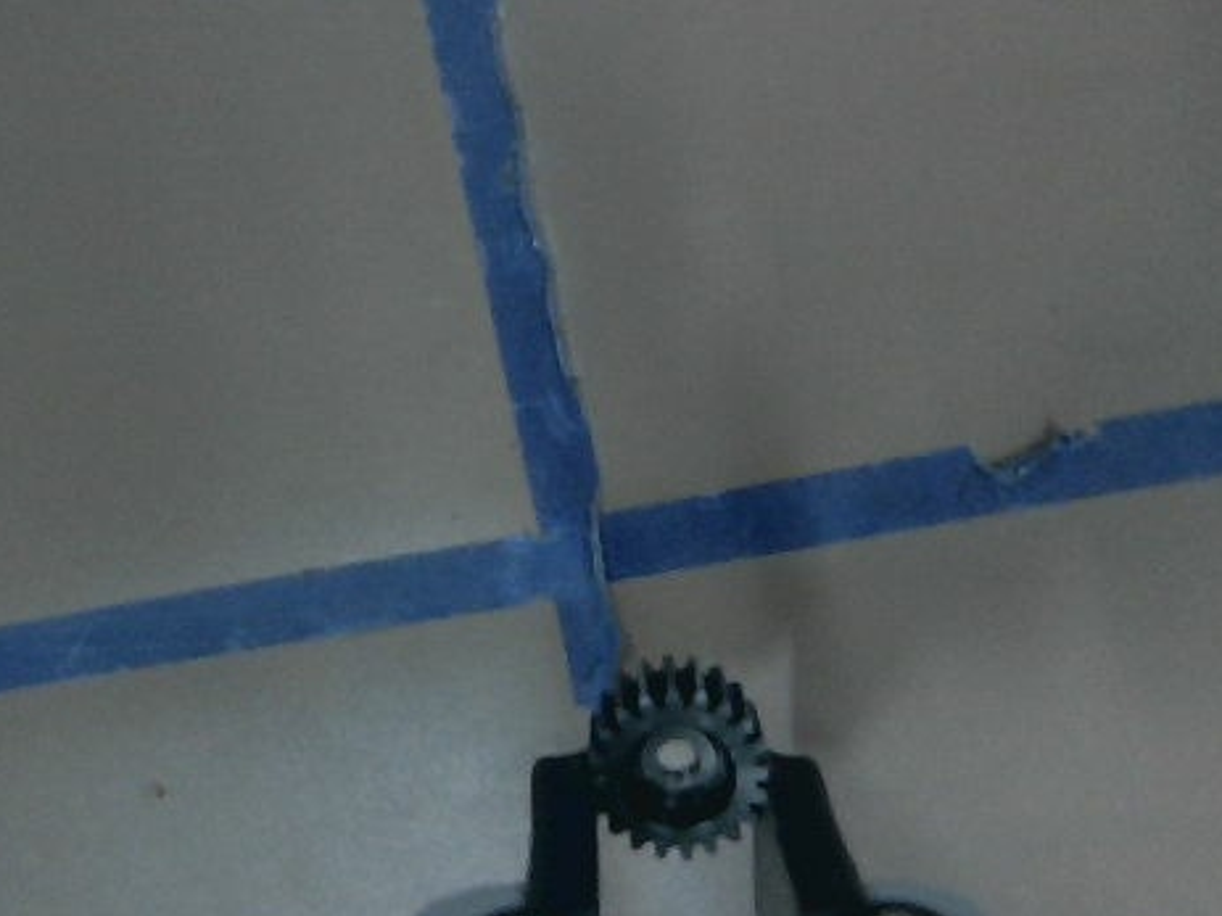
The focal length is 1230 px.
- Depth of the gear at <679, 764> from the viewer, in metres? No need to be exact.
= 0.15
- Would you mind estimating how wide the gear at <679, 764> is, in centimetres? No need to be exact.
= 2
